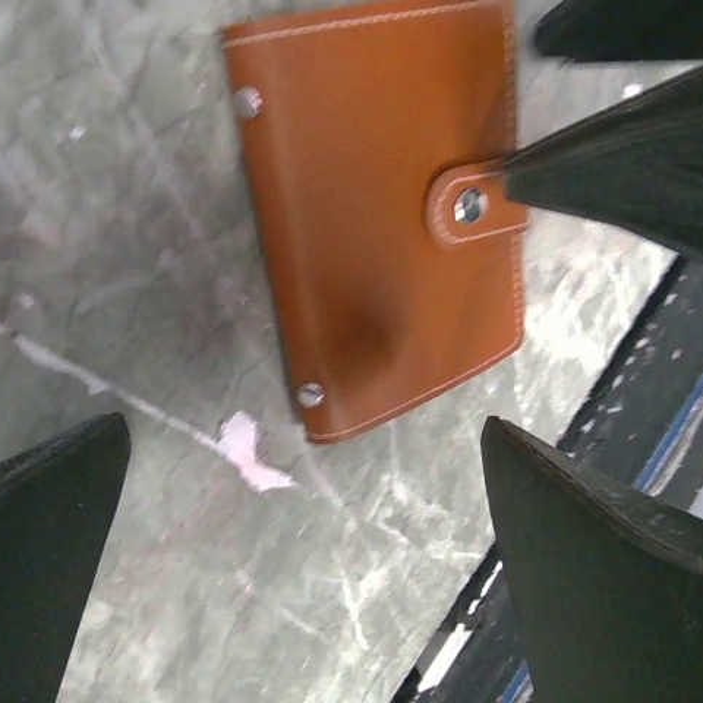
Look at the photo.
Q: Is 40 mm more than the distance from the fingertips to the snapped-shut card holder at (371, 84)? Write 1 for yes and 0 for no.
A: 0
